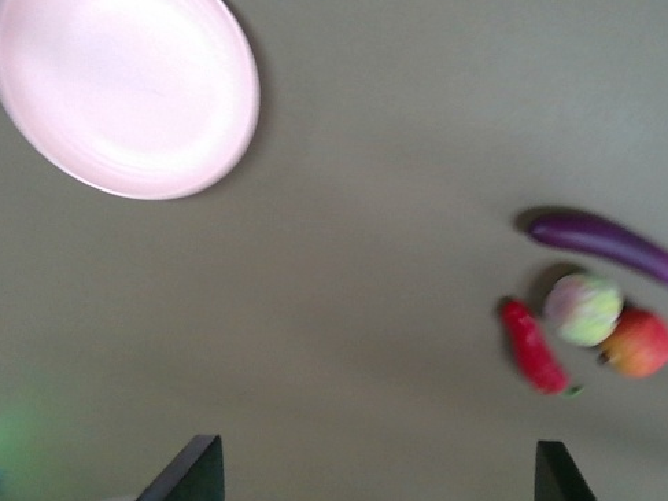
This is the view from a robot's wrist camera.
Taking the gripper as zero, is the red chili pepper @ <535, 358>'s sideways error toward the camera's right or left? Right.
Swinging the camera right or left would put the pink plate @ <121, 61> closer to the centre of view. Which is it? Left.
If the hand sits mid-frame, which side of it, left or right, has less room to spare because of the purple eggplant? Right.
